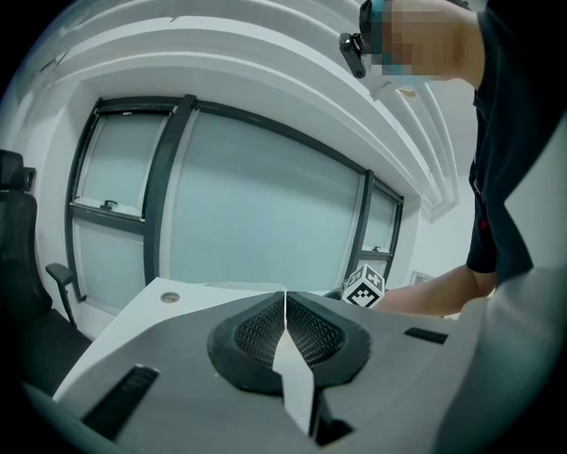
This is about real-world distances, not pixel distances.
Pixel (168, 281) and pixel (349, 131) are 1336 mm apart.
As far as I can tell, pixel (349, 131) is 773 mm from the camera.
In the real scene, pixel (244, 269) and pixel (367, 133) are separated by 1424 mm, point to point.
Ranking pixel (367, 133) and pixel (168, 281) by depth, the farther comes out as pixel (367, 133).
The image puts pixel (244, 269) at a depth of 962 mm.
